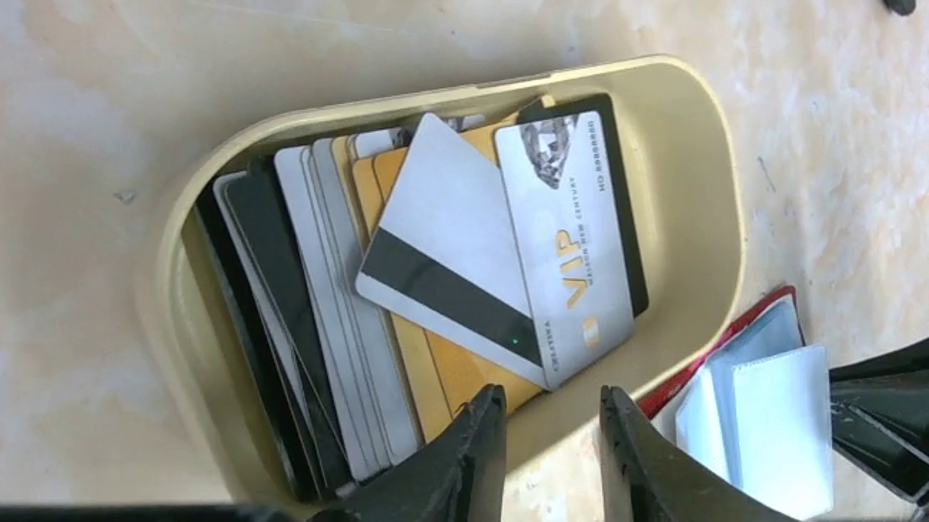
Prompt: Facing the same way as the lens, would the beige oval tray at (694,194) be off to your right or left?
Response: right

Prompt: Trimming one side off the image so that the beige oval tray at (694,194) stays in, which side goes, the right or left?
Response: left

